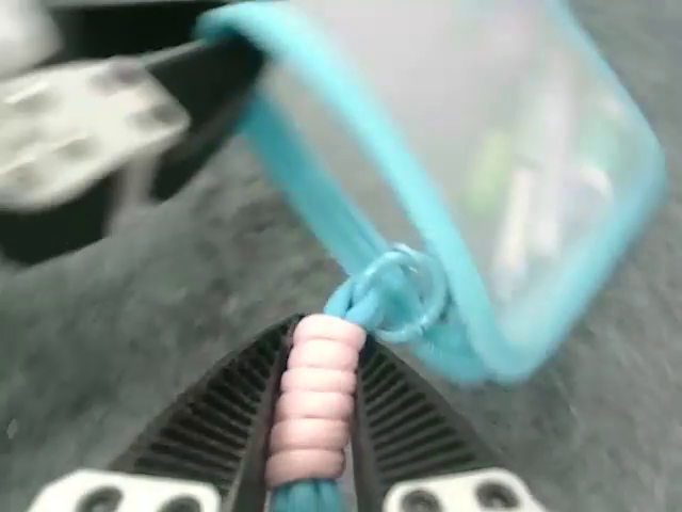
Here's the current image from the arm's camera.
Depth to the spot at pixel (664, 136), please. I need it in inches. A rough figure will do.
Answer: 11 in
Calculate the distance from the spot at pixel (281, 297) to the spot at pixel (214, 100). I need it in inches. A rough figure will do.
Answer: 5 in
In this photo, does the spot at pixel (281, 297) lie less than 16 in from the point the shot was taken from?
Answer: yes
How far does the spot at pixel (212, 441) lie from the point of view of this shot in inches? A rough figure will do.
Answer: 3 in
